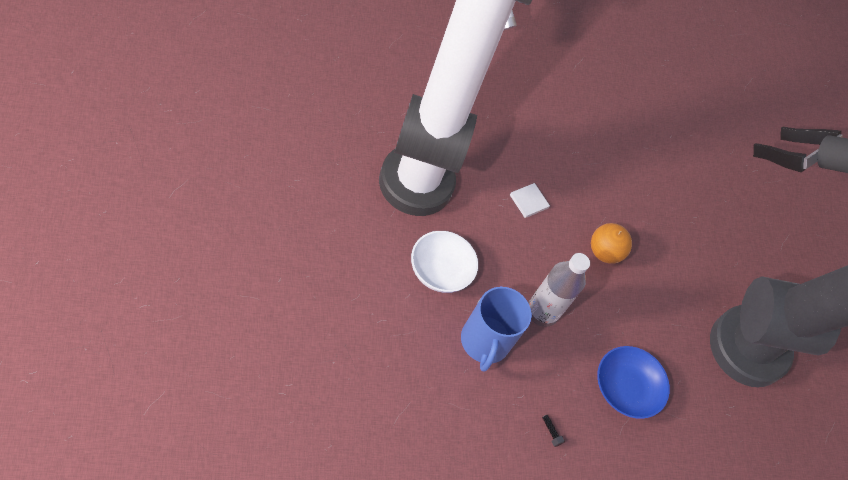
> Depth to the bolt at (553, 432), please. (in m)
1.55
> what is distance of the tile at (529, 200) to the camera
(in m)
1.76
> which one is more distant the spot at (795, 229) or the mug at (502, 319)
spot at (795, 229)
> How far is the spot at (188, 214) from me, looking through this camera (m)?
1.61
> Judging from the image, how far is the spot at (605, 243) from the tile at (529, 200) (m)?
0.16
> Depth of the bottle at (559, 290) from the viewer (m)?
1.54
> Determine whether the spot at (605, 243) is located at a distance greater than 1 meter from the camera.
yep
